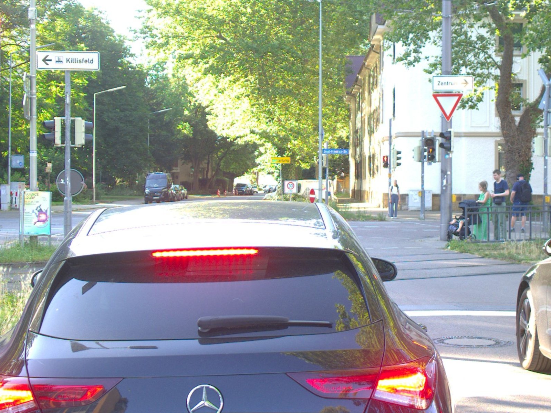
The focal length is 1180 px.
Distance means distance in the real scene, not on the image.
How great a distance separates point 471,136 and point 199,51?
17.4 m

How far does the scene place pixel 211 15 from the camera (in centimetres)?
6159

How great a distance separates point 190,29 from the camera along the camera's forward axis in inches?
2689

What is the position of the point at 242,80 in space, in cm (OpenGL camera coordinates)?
(-181, 695, -6551)

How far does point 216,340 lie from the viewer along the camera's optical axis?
3767mm

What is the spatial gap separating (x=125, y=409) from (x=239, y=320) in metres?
0.49

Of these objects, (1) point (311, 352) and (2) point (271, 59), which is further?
(2) point (271, 59)

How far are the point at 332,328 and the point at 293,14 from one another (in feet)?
197

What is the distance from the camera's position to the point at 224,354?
3736mm

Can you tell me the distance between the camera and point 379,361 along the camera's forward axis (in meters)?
3.85

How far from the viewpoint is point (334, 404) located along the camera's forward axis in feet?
12.1

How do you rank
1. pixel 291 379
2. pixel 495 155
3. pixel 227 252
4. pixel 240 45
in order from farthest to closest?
pixel 240 45
pixel 495 155
pixel 227 252
pixel 291 379

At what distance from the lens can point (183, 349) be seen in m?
3.67

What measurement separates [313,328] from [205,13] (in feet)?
194

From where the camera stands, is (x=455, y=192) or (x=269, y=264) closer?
(x=269, y=264)

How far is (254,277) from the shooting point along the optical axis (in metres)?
4.08

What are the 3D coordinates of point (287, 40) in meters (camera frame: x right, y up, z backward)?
(0.61, 8.57, -61.23)

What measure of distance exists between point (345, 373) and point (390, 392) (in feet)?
0.63

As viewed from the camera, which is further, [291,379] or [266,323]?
[266,323]

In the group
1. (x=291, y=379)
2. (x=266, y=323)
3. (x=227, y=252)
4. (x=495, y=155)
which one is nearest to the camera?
(x=291, y=379)

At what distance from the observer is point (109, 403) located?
3.70 meters

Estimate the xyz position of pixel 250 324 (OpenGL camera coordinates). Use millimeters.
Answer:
(-81, -377, -3798)

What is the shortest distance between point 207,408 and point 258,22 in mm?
64416
